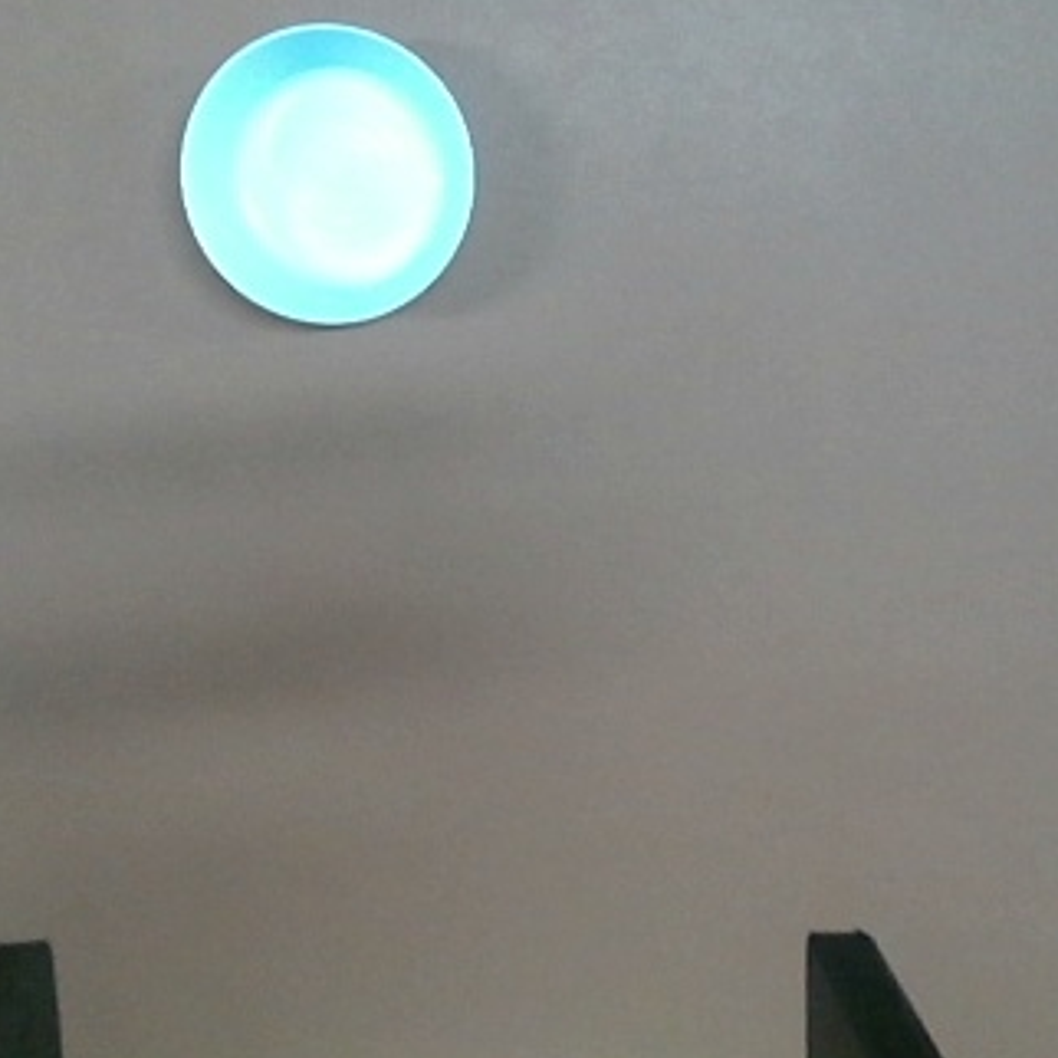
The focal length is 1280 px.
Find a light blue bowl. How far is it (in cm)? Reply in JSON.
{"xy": [330, 146], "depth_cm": 54.6}
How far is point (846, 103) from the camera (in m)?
0.55
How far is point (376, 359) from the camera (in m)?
0.57
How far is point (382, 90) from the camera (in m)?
0.54
